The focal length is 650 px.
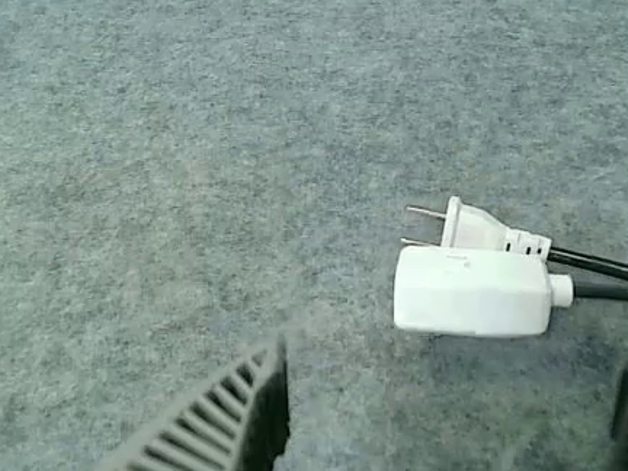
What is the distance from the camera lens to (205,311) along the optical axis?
0.812 ft

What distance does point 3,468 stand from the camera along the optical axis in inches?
8.74

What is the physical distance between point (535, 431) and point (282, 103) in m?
0.182

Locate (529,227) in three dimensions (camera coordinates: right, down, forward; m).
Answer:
(0.084, -0.003, 0.252)

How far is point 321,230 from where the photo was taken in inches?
10.38

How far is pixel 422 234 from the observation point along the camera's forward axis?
25.6 cm

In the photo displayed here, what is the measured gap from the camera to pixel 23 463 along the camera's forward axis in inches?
8.76

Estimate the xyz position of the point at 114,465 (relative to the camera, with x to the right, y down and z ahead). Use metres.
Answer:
(-0.027, 0.031, 0.091)

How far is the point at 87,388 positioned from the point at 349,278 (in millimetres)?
100

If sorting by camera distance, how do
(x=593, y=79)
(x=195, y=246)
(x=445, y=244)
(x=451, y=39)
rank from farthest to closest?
(x=451, y=39)
(x=593, y=79)
(x=195, y=246)
(x=445, y=244)

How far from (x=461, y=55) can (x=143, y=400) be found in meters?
0.211

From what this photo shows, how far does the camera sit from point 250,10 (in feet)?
1.158

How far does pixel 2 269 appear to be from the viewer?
0.271 meters

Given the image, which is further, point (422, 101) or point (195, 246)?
point (422, 101)

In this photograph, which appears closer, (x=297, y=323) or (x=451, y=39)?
(x=297, y=323)

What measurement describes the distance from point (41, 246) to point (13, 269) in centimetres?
1.4

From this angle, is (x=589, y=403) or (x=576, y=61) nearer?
(x=589, y=403)

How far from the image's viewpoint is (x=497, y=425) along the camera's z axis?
0.209 m

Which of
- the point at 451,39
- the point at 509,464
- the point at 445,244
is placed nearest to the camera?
the point at 509,464

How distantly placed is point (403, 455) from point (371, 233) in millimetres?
88

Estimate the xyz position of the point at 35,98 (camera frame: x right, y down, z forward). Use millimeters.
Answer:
(-135, -67, 330)

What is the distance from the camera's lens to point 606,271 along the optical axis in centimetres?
22.4

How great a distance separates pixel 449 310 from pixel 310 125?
12.3cm
